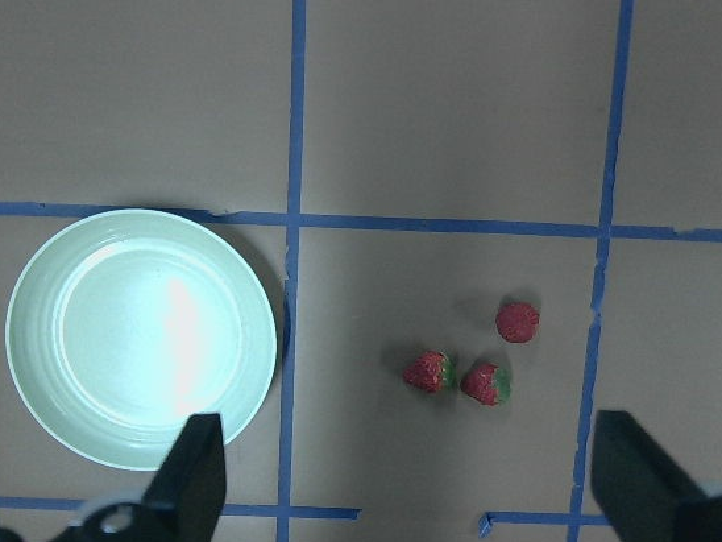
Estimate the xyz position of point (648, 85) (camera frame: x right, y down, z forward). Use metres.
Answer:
(0.210, -0.136, 0.452)

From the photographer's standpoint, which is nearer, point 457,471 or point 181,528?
point 181,528

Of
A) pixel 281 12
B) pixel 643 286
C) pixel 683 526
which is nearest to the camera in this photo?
pixel 683 526

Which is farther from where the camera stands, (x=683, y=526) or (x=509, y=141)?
(x=509, y=141)

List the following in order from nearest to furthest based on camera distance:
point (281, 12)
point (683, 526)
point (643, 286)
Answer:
point (683, 526)
point (281, 12)
point (643, 286)

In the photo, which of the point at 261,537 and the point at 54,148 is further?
the point at 261,537

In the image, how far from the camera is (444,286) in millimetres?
470

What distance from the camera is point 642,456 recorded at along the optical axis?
122 millimetres

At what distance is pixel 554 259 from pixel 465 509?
0.701 ft

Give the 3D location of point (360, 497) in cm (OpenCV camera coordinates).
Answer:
(-0.1, 18.2, 49.3)

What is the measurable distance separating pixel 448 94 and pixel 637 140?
14.4cm

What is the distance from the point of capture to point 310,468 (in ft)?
1.604

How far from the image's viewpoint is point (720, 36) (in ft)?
1.467

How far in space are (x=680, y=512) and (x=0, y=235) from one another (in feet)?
1.585

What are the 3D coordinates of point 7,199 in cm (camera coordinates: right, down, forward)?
(-26.1, -5.2, 45.6)

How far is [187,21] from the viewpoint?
0.442m

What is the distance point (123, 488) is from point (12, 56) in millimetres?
335

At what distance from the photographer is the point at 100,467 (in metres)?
0.485

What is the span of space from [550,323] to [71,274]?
362mm

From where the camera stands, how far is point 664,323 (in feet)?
1.572

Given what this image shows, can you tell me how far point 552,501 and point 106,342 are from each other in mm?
375

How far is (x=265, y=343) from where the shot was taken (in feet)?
1.502

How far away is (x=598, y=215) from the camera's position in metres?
0.465
